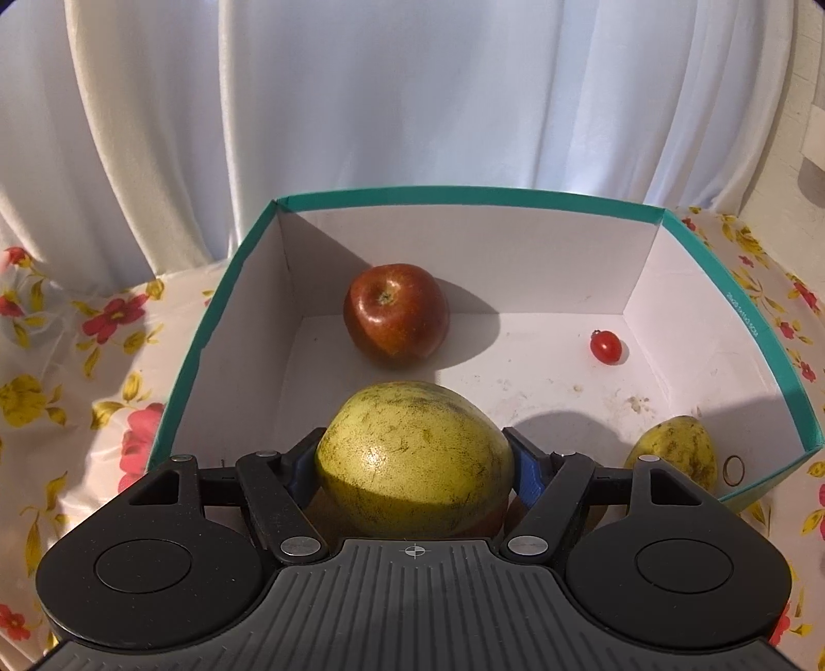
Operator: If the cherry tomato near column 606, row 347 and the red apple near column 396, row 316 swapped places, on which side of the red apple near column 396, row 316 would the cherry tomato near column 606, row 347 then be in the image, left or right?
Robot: left
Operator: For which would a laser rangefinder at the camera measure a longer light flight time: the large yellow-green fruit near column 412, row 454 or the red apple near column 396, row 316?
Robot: the red apple
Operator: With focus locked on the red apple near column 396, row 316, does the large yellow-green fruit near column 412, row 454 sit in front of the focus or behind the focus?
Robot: in front of the focus
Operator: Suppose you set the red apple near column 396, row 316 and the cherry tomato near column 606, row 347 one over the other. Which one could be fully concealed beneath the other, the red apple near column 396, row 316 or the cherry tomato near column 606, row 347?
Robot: the cherry tomato
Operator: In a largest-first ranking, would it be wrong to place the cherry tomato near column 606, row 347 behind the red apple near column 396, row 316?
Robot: no
